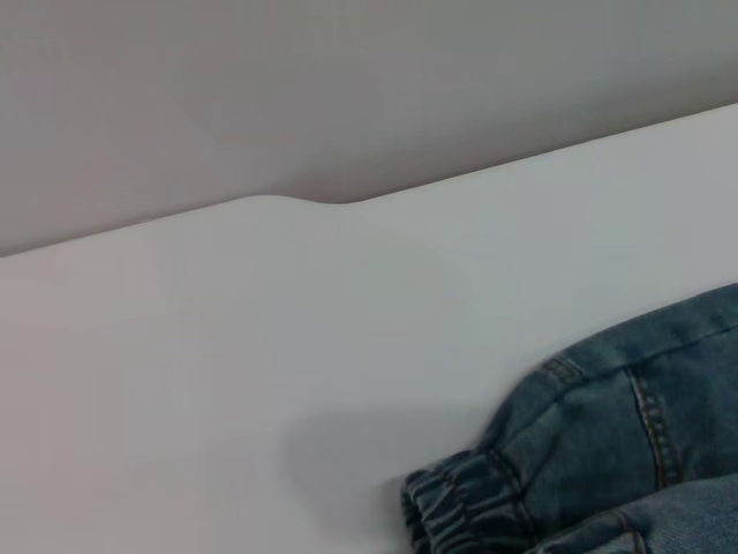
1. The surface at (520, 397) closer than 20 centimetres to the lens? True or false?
False
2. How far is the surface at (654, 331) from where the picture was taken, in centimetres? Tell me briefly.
Around 34 centimetres.
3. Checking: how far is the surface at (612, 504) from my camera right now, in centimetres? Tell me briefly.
Depth: 30 centimetres.
